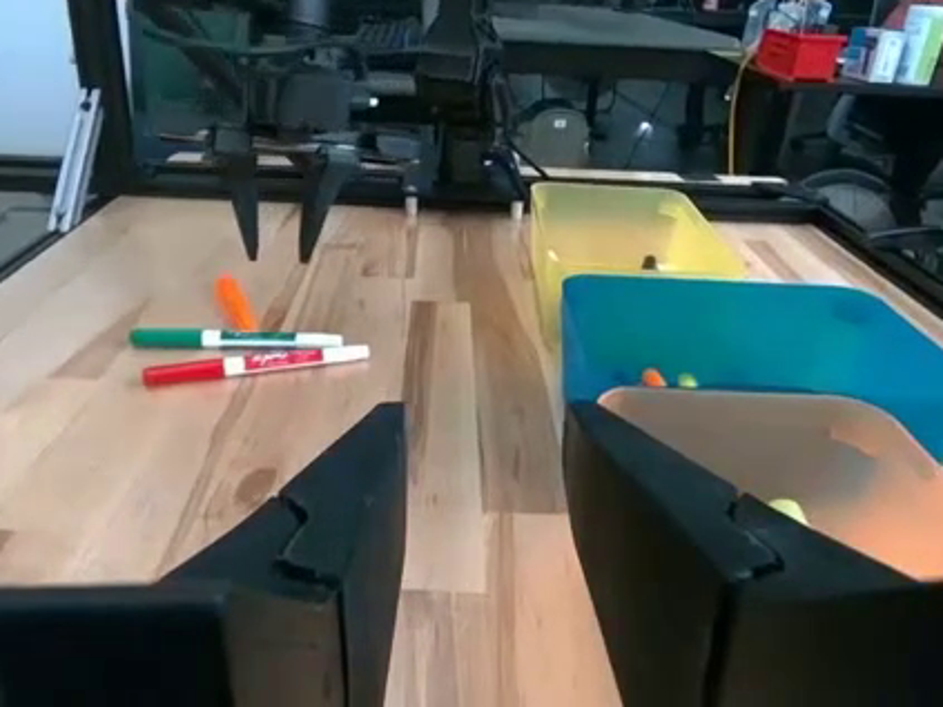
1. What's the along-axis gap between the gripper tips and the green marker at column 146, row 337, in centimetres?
approximately 33.5 centimetres
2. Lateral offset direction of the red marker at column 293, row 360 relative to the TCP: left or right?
left
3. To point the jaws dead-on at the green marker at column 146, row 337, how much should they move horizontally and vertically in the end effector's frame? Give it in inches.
left: 7.6 inches, down: 5.1 inches
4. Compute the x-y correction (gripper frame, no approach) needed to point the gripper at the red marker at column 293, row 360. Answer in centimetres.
left: 9.5 centimetres, down: 13.7 centimetres
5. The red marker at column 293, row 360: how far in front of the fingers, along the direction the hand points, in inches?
approximately 12.4 inches
